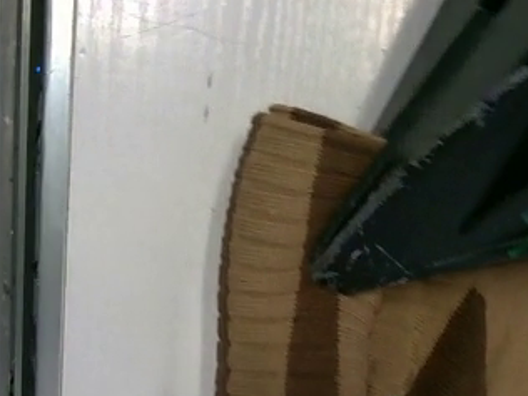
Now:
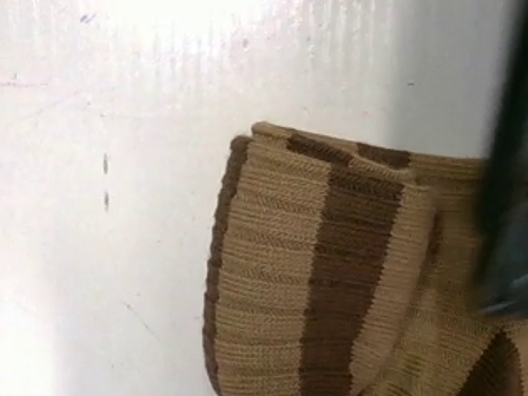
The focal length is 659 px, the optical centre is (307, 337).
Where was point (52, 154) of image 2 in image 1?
[164, 66]
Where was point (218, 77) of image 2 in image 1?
[318, 17]
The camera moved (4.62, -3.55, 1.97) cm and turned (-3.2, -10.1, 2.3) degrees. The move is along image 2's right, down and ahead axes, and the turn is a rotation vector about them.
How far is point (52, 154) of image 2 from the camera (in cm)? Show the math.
Match in image 1: (164, 66)
Lens distortion: small
With the camera's turn undone = (164, 66) rotated by (3.2, 10.1, -2.3) degrees = (269, 33)
Parallax in x = 269 − 52 = 217 px
Pixels from centre = 269 − 307 = -38 px
Depth = (focal length × move right − pixels from centre × move ahead) ÷ parallax = (659 × 4.62 − (-38) × 1.97) ÷ 217 = (3044.58 − (-74.86)) ÷ 217 = 3119.44 ÷ 217 = 14.4 cm
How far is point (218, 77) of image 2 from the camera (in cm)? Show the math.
Match in image 1: (318, 17)
Lens distortion: small
With the camera's turn undone = (318, 17) rotated by (3.2, 10.1, -2.3) degrees = (423, -39)
Parallax in x = 423 − 218 = 205 px
Pixels from centre = 423 − 307 = 116 px
Depth = (focal length × move right − pixels from centre × move ahead) ÷ parallax = (659 × 4.62 − 116 × 1.97) ÷ 205 = (3044.58 − 228.52) ÷ 205 = 2816.06 ÷ 205 = 13.7 cm
